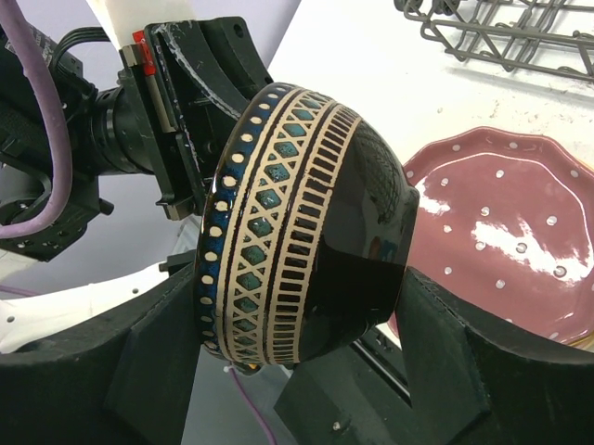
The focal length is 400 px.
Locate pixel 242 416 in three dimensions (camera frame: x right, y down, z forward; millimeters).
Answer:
(-72, 259, 536)

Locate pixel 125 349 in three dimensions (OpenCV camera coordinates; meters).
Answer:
(-0.034, 0.026, 0.082)

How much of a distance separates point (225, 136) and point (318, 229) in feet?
0.38

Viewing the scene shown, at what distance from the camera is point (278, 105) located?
123mm

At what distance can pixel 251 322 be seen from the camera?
11.8 centimetres

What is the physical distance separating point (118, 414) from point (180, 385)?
39 mm

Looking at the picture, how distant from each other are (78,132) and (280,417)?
398 mm

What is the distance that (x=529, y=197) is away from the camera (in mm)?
313

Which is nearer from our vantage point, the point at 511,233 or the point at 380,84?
the point at 511,233

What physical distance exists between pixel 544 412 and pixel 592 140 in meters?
0.36

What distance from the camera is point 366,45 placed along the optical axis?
547 millimetres

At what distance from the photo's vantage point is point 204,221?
4.64 inches

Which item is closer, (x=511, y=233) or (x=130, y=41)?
(x=130, y=41)

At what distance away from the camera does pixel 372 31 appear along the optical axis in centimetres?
54.6

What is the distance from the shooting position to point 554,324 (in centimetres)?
28.1

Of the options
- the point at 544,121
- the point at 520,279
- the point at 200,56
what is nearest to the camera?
the point at 200,56

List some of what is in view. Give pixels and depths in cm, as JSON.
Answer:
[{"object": "pink plate", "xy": [512, 233], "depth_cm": 31.5}]

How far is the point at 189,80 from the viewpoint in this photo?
202 millimetres
